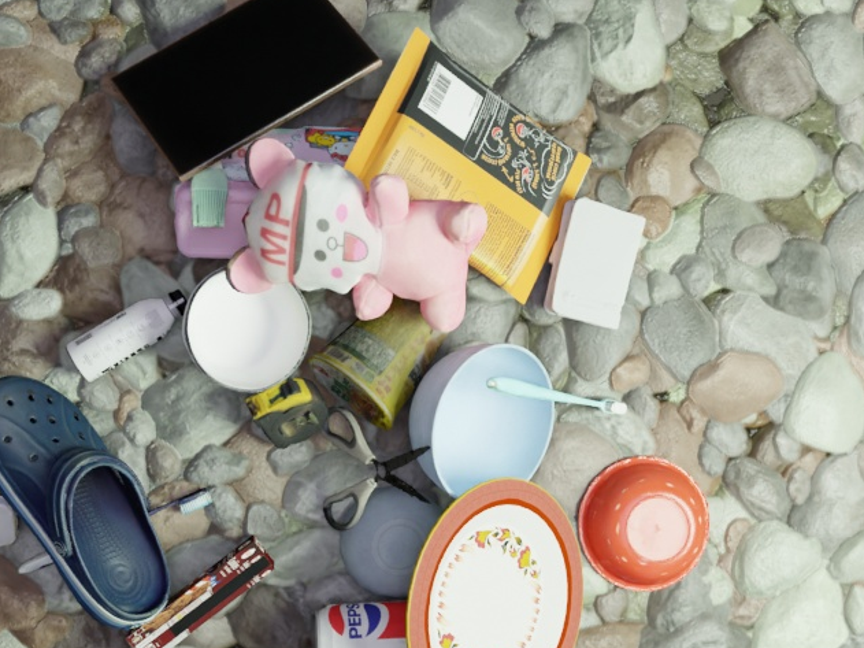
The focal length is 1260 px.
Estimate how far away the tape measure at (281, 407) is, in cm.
114.9
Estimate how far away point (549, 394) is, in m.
1.141
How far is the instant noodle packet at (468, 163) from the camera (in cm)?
115.3
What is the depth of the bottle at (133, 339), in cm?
114.8
